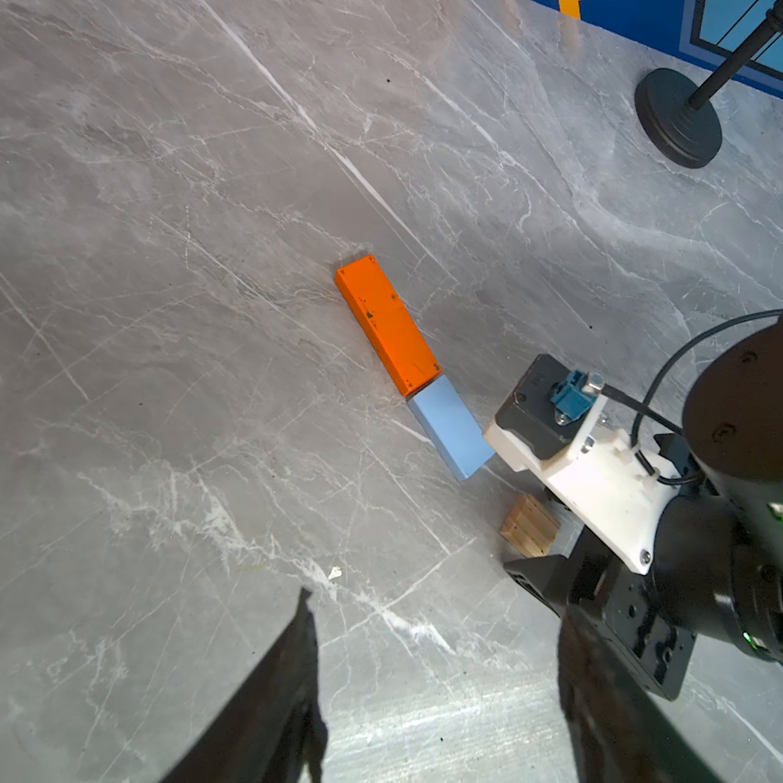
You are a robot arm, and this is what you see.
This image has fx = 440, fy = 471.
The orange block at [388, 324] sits 21.5 cm from the gripper's fingertips.
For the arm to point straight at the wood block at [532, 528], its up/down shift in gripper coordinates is 12.1 cm down.
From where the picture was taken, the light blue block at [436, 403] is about 28.7 cm away.
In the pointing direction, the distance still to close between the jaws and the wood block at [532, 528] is 15.5 cm.
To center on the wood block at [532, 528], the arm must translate right.
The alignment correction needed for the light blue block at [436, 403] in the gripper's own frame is 0.5 cm to the left and 5.1 cm down.
